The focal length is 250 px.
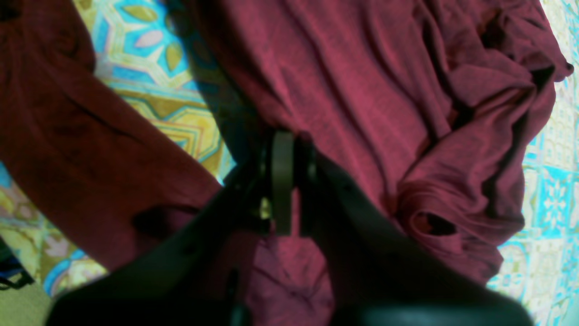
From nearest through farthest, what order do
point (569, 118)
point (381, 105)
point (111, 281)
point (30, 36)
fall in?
point (111, 281)
point (30, 36)
point (381, 105)
point (569, 118)

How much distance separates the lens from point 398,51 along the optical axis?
0.182m

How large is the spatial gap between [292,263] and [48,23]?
18.6 cm

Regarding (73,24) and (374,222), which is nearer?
(374,222)

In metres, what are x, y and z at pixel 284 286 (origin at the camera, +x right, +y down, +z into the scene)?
(-0.003, 0.078, 0.156)

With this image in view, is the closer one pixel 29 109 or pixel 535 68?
pixel 29 109

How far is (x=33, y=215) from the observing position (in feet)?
0.416

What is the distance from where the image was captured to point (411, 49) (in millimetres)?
184

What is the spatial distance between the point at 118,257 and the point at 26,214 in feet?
0.164

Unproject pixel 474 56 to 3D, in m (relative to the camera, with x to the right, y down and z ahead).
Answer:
(0.156, -0.090, 0.207)

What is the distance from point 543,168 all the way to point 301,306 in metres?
0.333

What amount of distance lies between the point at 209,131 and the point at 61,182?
0.079 metres

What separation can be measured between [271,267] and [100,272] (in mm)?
96

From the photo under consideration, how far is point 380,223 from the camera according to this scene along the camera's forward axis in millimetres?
65

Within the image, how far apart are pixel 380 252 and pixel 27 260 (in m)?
0.175

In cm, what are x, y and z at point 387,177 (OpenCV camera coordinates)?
(7.3, 1.0, 18.3)

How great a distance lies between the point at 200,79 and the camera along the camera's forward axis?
0.504 ft

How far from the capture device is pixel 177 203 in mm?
145

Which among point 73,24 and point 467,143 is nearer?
point 73,24

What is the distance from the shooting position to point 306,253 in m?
0.161

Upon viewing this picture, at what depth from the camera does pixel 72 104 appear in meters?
0.126

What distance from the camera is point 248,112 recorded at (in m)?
0.165

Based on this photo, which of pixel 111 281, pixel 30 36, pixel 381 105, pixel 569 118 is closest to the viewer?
pixel 111 281
